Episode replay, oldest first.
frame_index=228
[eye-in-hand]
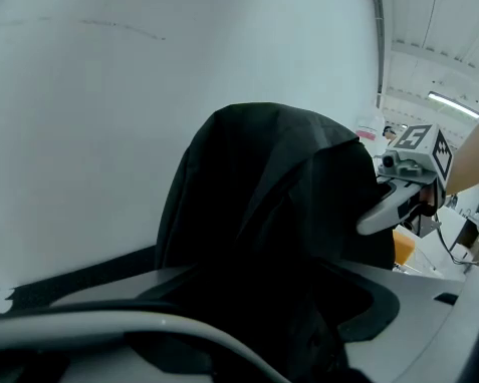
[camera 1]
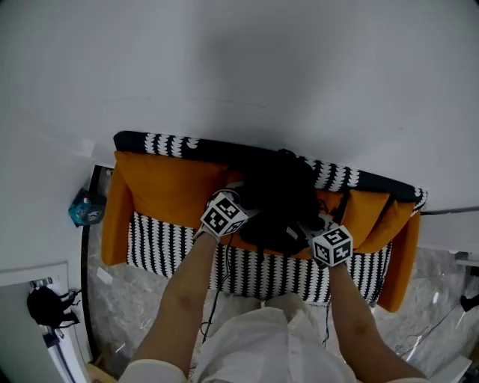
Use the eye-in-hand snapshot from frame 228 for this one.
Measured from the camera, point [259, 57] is 22.8 centimeters away.
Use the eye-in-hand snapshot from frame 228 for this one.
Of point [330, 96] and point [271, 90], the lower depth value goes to point [271, 90].
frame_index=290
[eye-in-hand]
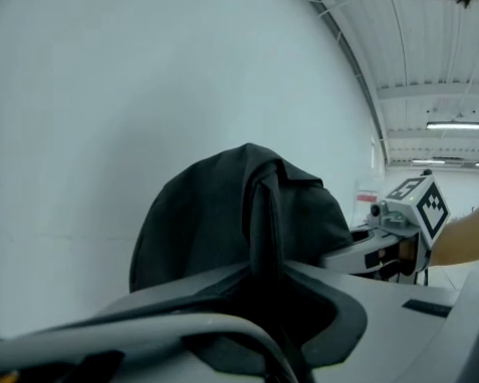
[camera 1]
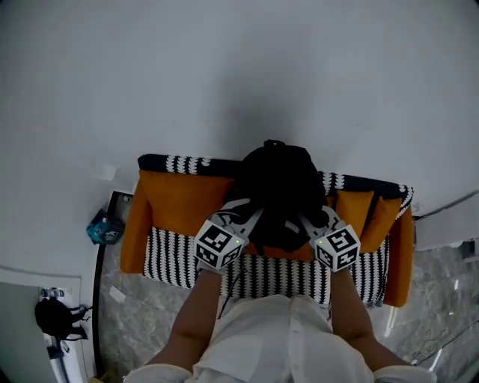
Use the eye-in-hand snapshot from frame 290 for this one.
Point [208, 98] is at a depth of 36.0 centimeters.
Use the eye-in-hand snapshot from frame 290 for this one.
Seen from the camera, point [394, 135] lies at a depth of 247.2 centimeters.
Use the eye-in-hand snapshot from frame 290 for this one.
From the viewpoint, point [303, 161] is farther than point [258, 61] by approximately 18.4 centimeters.
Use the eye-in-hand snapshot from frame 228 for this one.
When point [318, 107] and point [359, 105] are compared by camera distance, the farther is point [359, 105].
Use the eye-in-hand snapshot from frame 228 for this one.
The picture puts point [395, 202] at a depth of 11.5 centimeters.
